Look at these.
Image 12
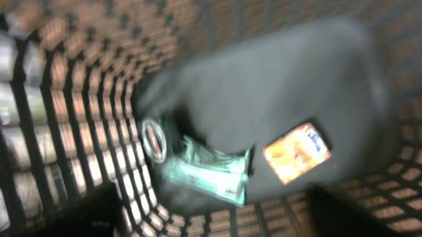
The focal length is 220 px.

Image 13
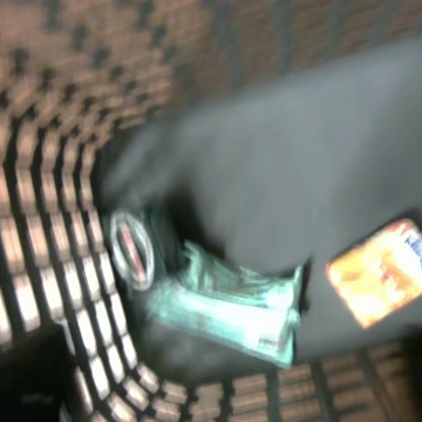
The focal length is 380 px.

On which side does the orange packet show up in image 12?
right

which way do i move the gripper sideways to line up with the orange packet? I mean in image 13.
right

